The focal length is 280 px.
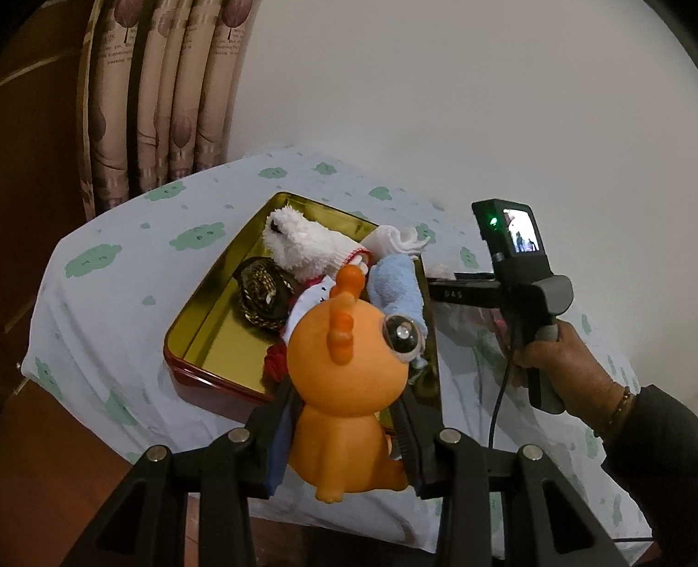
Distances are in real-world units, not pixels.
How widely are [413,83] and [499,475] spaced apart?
2.178 ft

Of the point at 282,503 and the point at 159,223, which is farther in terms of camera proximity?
the point at 159,223

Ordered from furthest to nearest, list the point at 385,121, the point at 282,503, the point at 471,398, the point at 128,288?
1. the point at 385,121
2. the point at 471,398
3. the point at 128,288
4. the point at 282,503

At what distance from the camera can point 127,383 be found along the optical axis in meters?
0.160

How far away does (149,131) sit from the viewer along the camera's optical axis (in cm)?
48.3

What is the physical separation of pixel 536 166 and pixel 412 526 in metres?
0.665

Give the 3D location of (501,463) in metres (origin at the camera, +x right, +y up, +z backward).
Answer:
(0.045, -0.052, -0.062)

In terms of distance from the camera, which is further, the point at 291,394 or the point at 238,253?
the point at 238,253

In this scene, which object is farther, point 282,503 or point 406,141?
point 406,141

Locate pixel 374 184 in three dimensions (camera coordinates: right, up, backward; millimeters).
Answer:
(57, 220, -598)

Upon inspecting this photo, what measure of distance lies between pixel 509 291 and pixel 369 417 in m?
0.184

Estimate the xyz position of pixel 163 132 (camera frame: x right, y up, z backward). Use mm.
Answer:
(-473, 400, -538)

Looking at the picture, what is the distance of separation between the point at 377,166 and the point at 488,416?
57.9 centimetres

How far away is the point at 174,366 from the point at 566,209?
741mm

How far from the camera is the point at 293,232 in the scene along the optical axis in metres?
0.223

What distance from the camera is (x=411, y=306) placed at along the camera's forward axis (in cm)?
22.1

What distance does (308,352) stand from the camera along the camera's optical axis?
3.44 inches

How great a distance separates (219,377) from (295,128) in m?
0.689

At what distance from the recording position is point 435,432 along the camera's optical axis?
7.7cm

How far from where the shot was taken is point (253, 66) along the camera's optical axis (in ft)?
1.885

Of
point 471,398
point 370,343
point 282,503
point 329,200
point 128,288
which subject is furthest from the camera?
point 329,200

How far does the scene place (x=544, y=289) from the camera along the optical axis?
0.175 m

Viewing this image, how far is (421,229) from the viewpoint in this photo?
511mm
